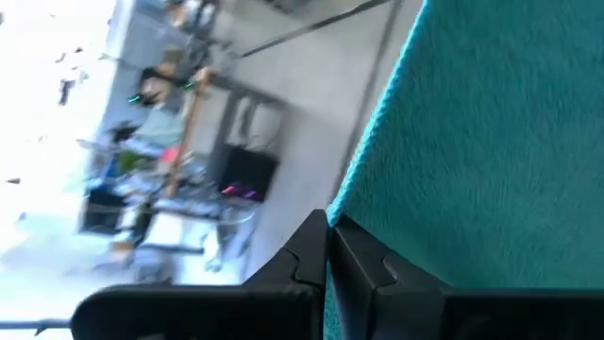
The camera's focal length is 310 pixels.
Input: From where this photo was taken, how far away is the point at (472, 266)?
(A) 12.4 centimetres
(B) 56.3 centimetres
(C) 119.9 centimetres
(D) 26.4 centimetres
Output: A
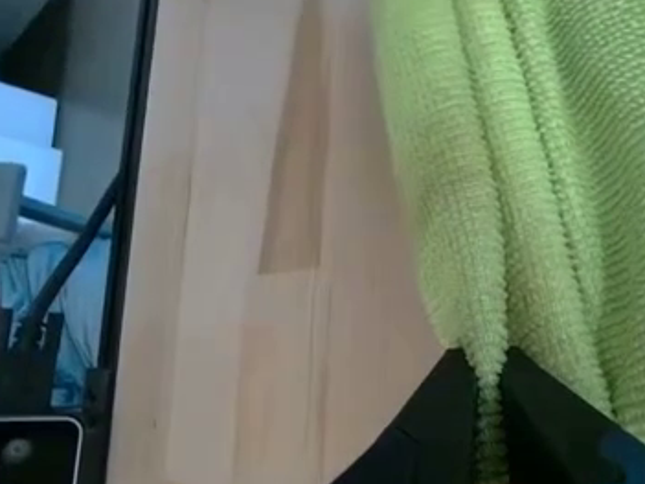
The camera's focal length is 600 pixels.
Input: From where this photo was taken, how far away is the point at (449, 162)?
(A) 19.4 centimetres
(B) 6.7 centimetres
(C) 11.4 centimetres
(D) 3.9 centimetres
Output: C
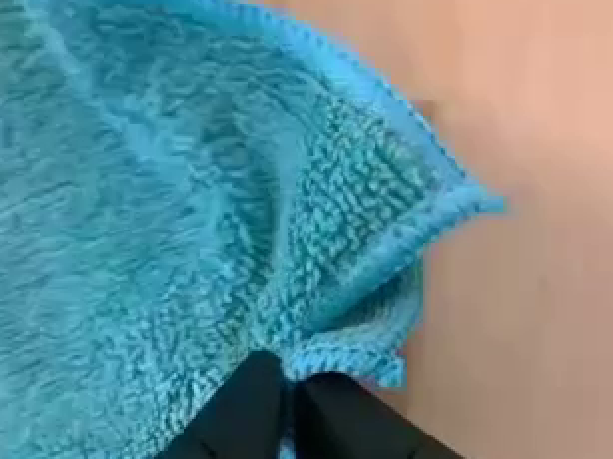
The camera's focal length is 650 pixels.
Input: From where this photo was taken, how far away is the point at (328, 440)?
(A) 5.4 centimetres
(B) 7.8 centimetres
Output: B
